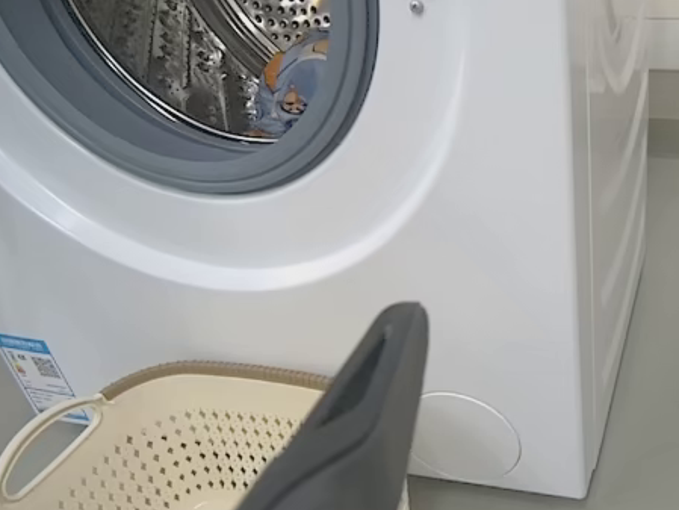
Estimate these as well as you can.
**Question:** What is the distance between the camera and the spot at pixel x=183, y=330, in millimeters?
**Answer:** 683 mm

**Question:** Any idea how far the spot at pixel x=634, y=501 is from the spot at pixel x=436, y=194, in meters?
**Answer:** 0.326 m

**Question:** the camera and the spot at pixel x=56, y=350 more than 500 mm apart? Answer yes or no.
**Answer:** yes

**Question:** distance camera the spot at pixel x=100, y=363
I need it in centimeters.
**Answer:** 75.7 cm

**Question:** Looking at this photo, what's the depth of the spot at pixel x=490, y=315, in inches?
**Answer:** 20.9 in

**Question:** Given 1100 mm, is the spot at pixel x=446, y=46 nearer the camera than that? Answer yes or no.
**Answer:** yes

